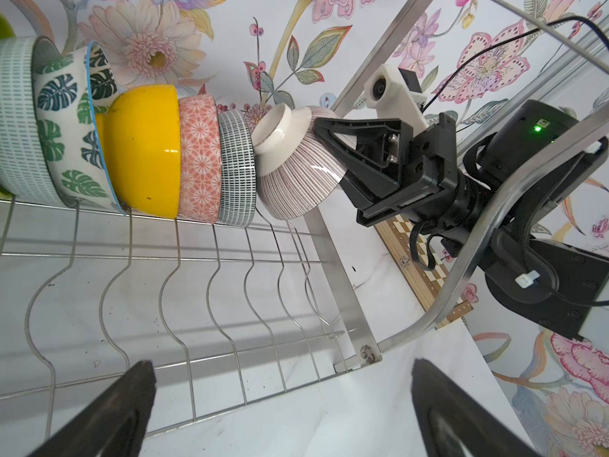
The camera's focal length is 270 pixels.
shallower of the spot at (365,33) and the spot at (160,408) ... the spot at (160,408)
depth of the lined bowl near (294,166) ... 8.7 inches
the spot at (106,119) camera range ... 6.8 inches
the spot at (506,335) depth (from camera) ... 22.7 inches
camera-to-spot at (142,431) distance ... 3.3 inches
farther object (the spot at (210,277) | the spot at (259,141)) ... the spot at (210,277)
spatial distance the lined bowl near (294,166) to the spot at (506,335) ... 23.6 inches
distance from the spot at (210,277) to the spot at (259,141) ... 5.7 inches
